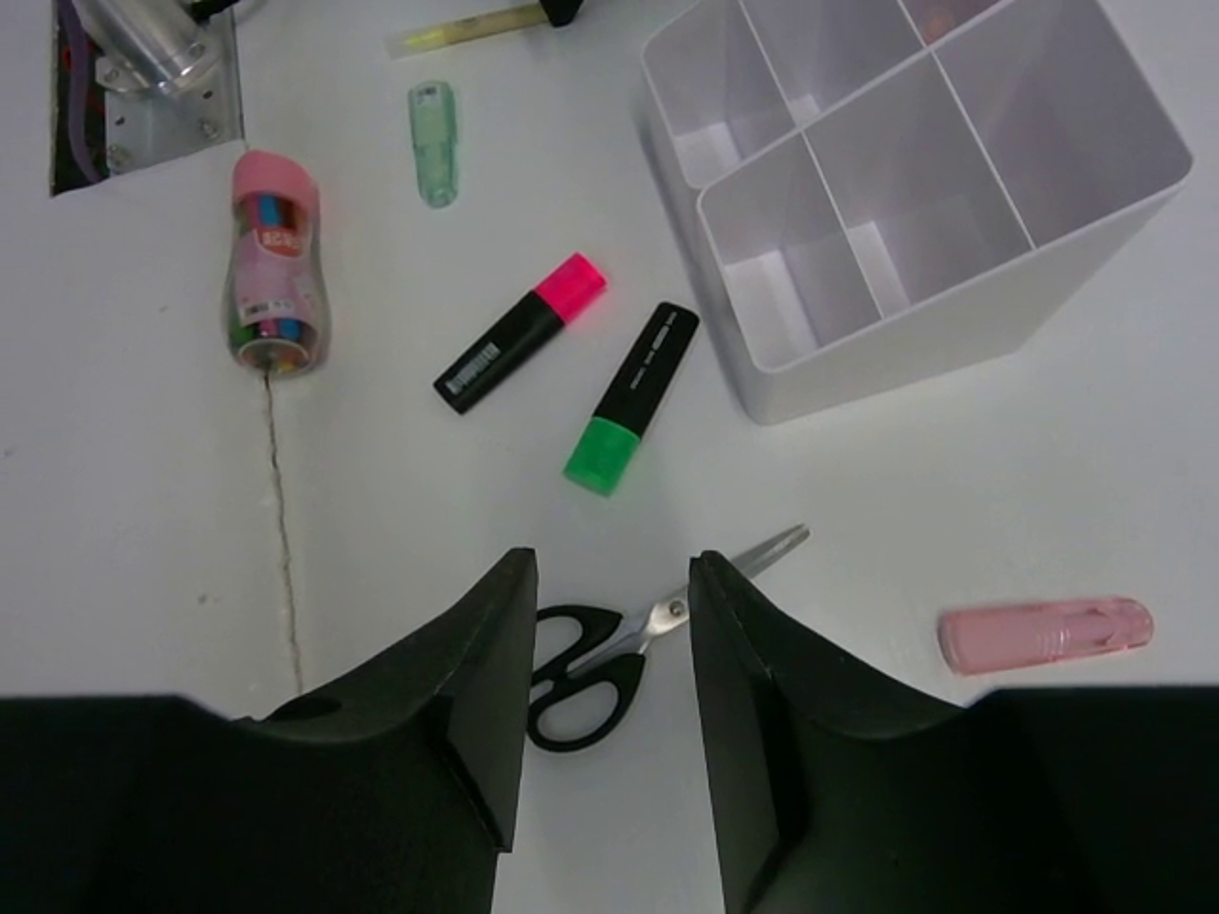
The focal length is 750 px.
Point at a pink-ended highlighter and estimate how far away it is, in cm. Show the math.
Pixel: (519, 334)
Opposite edges: (444, 400), (596, 267)
Apparent size = sqrt((596 - 444)^2 + (400 - 267)^2) = 202 px
Real size ≈ 10.5 cm
Distance from the camera = focal length * real size / apparent size = 750 * 10.5 / 202 = 39.0 cm
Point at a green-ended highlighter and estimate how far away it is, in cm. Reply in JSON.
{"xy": [635, 395], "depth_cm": 36.9}
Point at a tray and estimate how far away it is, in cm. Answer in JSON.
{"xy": [819, 391], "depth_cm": 33.6}
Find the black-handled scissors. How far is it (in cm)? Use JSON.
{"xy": [629, 657], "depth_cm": 33.9}
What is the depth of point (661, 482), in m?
0.37
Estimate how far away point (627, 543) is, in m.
0.36
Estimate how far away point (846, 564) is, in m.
0.34
